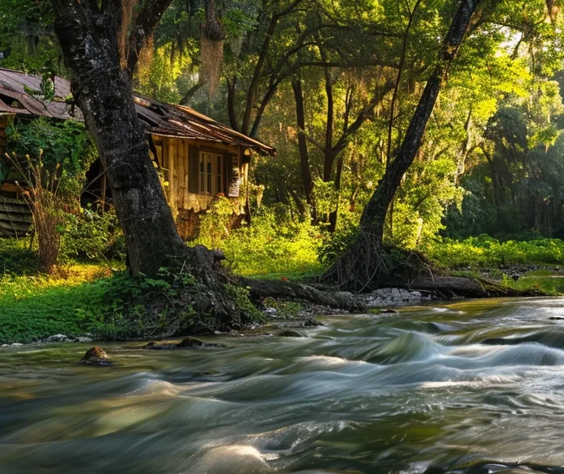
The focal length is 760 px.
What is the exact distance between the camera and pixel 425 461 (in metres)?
3.98

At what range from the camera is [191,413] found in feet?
17.2

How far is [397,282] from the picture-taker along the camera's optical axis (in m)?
14.6

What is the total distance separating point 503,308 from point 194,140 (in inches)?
567

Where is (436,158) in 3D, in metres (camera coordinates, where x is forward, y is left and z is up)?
(30.71, -6.22, 3.16)

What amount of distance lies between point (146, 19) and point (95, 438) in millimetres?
8320

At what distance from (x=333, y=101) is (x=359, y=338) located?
25.0 meters

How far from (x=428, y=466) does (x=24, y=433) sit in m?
2.58

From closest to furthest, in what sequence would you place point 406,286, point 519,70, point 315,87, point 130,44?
point 130,44, point 406,286, point 519,70, point 315,87

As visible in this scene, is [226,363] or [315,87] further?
[315,87]

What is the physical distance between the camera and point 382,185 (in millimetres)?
15671

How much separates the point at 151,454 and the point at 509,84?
21564mm

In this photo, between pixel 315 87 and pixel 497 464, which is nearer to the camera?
pixel 497 464

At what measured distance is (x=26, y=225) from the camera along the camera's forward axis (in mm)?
19548

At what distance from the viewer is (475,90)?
25.3 metres

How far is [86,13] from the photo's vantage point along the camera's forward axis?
32.2 feet

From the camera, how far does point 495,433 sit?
4502 mm

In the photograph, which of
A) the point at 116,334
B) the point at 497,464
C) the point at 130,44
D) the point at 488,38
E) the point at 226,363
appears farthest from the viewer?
the point at 488,38

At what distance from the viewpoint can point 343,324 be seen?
33.5ft

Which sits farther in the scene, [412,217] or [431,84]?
[412,217]

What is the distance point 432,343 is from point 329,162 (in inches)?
857

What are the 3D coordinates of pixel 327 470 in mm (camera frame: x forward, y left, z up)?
(3854, -231, -1186)

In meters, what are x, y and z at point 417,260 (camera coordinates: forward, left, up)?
(14.98, -2.68, -0.47)
